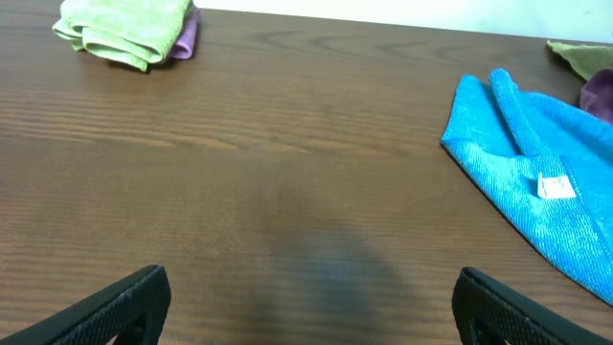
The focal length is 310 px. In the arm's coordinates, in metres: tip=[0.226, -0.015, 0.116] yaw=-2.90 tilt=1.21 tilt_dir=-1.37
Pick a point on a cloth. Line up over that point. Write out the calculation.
Cloth: at (536, 182)
Where the gripper would land: below the picture
Gap right in the picture ≈ 0.233 m
Gap up in the picture ≈ 0.157 m
Picture right, in the arm's axes = (cos(yaw), sin(yaw)) = (cos(-2.90), sin(-2.90)) = (-0.971, -0.239)
Picture up, in the arm's axes = (-sin(yaw), cos(yaw)) = (0.239, -0.971)
Move = gap right × picture right + gap up × picture up = 0.233 × (-0.971, -0.239) + 0.157 × (0.239, -0.971) = (-0.189, -0.208) m
Goal = tip + move = (0.226, -0.015) + (-0.189, -0.208) = (0.037, -0.223) m
Distance to move = √((-0.189)² + (-0.208)²) = 0.281 m
Lined up before the move (within 0.02 m)? 0.281 ≥ 0.02, so no
